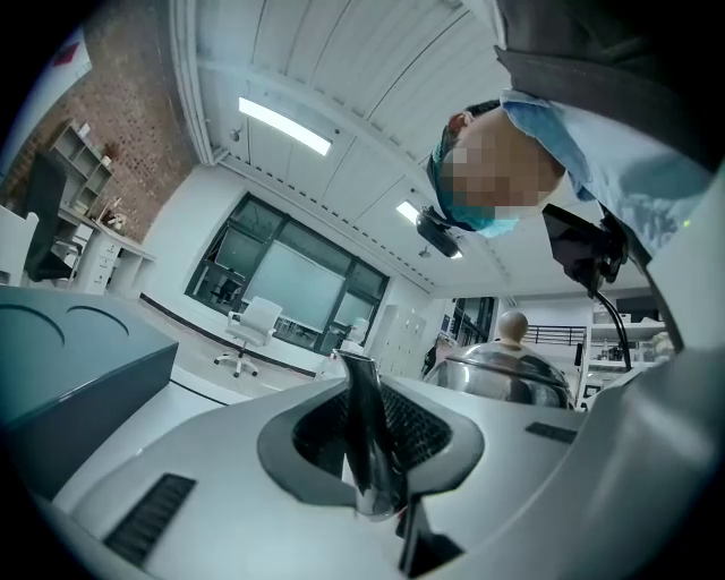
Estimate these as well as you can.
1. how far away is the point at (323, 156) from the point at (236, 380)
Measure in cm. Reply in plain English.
It's about 290 cm.
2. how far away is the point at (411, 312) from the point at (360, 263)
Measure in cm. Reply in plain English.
It's about 153 cm.
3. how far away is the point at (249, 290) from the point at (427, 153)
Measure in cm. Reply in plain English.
It's about 328 cm.
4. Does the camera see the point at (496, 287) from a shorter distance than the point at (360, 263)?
yep
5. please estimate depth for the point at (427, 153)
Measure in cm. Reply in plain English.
Looks like 142 cm.
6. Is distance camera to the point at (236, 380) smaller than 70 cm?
nope
